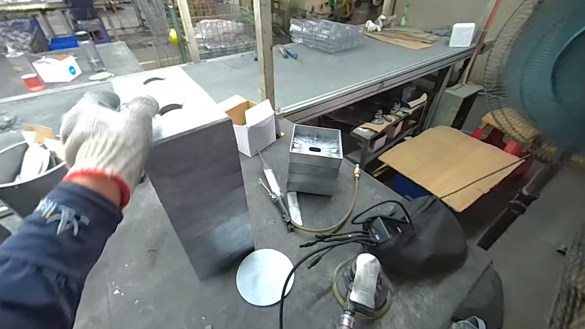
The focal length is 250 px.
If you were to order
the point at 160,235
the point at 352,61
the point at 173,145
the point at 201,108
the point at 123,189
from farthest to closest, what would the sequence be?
the point at 352,61 > the point at 160,235 > the point at 201,108 > the point at 173,145 > the point at 123,189

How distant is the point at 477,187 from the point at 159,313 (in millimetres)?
1659

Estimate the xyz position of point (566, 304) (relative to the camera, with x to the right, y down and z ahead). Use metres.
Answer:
(1.303, 0.667, 1.187)

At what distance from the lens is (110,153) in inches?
9.99

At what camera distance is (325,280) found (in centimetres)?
51.8

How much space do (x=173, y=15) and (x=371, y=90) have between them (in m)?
1.536

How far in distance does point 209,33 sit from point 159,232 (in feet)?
7.785

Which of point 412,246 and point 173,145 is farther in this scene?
point 412,246

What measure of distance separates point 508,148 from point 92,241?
2.284 meters

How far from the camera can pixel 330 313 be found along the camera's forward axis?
0.467 metres

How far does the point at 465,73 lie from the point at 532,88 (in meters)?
1.764

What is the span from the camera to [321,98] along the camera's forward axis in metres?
1.137

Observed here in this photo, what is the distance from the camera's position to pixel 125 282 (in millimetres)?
521

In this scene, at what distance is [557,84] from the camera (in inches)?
24.65

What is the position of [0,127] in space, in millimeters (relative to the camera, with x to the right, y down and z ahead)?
(-1098, -141, 941)

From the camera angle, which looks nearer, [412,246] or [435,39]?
[412,246]

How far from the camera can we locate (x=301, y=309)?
1.557 feet

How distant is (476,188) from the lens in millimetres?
1439

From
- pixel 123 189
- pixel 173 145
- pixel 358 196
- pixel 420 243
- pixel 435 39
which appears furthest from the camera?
pixel 435 39

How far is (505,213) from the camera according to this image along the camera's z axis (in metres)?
1.009

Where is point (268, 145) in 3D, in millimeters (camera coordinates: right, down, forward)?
(-85, -66, 884)

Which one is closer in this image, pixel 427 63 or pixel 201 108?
pixel 201 108

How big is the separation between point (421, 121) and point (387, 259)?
1897 mm
